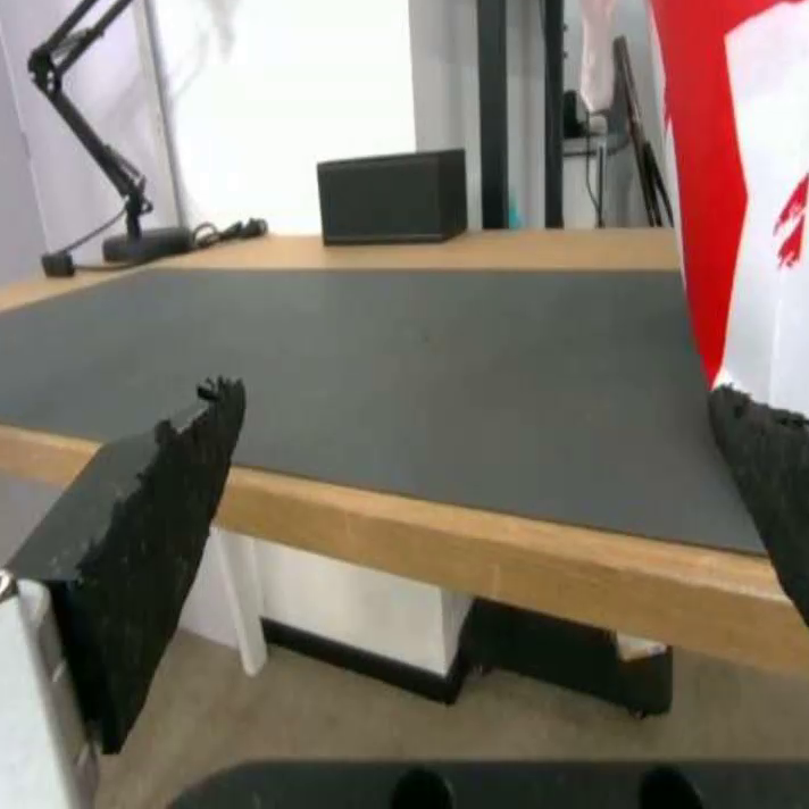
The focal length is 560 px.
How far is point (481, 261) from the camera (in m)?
0.68
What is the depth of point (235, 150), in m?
1.07
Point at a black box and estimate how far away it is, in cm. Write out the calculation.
Location: (383, 199)
Edges: (321, 206), (465, 193)
Span in pixels = sqrt((465 - 321)**2 + (206 - 193)**2) = 145 px
True span ~ 22.2 cm
Depth = focal length * true span / span in pixels = 560 * 22.2 / 145 = 85.7 cm
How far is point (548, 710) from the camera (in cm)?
118.0
